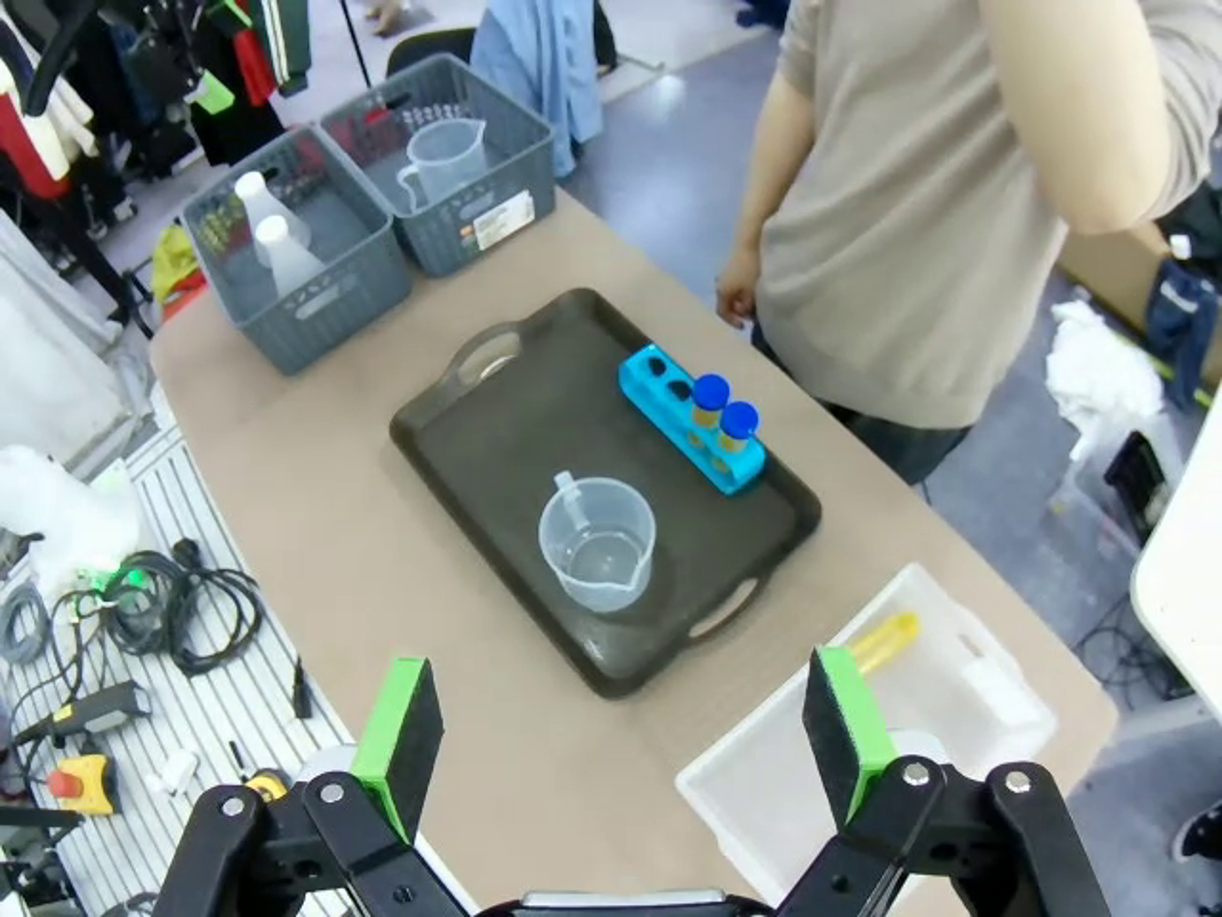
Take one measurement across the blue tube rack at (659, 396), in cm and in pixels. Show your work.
Physical size ~ 17.4 cm
Edges: (629, 358), (752, 478)
Size in the image = sqrt((752 - 629)**2 + (478 - 358)**2) = 172 px
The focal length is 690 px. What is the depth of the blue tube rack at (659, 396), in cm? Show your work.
Depth = focal length * physical size / size in the image = 690 * 17.4 / 172 = 69.8 cm
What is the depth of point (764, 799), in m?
0.575
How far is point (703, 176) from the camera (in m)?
2.142
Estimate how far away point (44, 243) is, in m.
2.146
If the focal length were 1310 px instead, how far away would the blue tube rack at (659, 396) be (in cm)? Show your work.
Depth = focal length * physical size / size in the image = 1310 * 17.4 / 172 = 132.5 cm
